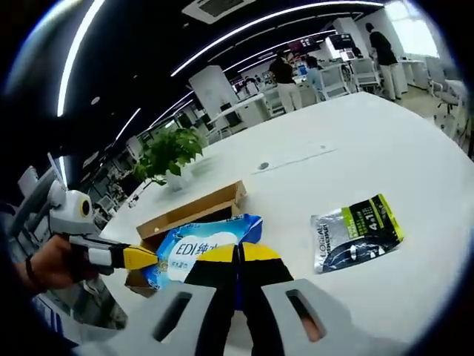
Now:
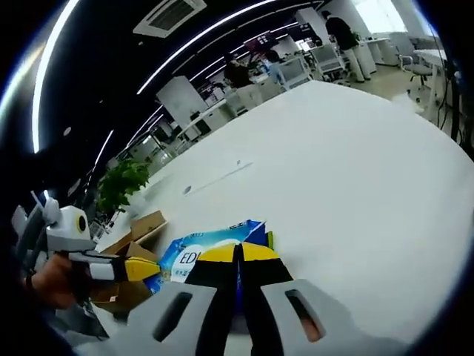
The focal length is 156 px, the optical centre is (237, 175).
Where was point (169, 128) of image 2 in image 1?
[194, 116]
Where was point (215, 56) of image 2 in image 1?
[251, 51]
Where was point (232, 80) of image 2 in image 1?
[276, 76]
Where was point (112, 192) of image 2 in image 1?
[161, 159]
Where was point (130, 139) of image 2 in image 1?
[154, 120]
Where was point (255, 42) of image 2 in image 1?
[298, 44]
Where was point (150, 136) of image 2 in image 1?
[174, 121]
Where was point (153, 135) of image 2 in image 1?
[177, 120]
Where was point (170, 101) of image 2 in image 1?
[202, 89]
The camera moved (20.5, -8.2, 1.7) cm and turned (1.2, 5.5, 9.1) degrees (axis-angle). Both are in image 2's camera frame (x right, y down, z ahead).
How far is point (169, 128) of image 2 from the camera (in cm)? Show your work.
Same point in image 1: (194, 116)
Lens distortion: too large to triangulate
Estimated depth ~ 541.5 cm
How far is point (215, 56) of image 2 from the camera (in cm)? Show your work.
Same point in image 1: (251, 51)
Lens distortion: too large to triangulate
Estimated depth ~ 454.6 cm
